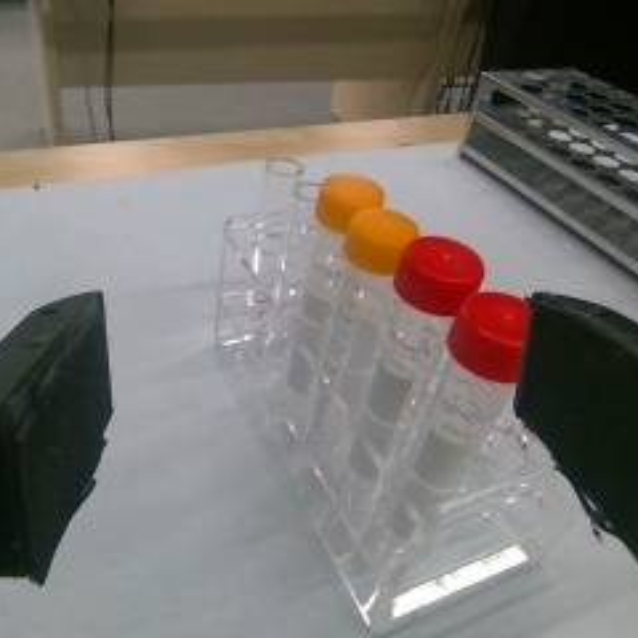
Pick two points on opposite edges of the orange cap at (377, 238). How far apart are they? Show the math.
Actual size ≈ 2.0 cm
Edge pixels: (358, 267), (395, 212)
Apparent size = √((395 - 358)² + (267 - 212)²) = 66 px
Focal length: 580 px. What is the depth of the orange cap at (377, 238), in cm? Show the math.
Distance = focal length · actual size / apparent size = 580 · 2.0 / 66 = 17.6 cm
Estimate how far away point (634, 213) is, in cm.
36.7
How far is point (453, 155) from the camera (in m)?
0.51
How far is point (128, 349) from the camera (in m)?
0.28
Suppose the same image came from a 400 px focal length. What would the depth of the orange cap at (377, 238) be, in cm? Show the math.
Distance = focal length · actual size / apparent size = 400 · 2.0 / 66 = 12.1 cm
